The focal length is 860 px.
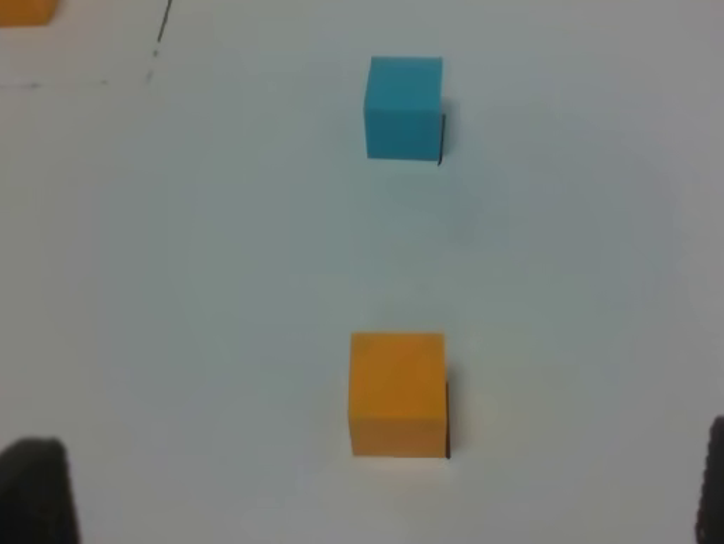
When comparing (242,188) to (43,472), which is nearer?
(43,472)

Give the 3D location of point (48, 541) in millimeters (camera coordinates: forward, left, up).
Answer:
(111, 40, -34)

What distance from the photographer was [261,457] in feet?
1.264

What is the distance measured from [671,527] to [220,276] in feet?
0.791

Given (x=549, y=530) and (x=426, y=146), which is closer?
(x=549, y=530)

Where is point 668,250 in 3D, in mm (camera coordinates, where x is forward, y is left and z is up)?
(447, -157, 11)

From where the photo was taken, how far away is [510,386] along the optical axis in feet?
1.319

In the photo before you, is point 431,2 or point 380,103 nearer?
point 380,103

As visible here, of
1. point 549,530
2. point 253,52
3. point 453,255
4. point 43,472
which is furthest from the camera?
point 253,52

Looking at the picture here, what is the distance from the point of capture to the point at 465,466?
0.379 m

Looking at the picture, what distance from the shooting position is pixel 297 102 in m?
0.525

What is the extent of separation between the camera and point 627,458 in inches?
14.93

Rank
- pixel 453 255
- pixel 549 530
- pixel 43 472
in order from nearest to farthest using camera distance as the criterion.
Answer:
pixel 43 472, pixel 549 530, pixel 453 255

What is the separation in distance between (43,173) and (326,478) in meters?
0.253

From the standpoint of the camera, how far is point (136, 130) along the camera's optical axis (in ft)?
1.688

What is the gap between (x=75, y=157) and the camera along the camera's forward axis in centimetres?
50.2

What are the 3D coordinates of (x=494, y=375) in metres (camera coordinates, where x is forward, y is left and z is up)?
(0.406, -0.062, -0.048)

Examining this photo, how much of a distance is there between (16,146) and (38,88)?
0.169 feet

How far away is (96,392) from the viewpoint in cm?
40.8

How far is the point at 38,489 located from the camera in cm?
10.7

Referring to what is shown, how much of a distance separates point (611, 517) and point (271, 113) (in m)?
0.298

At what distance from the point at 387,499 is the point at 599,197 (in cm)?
20.7

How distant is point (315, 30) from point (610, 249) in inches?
9.75
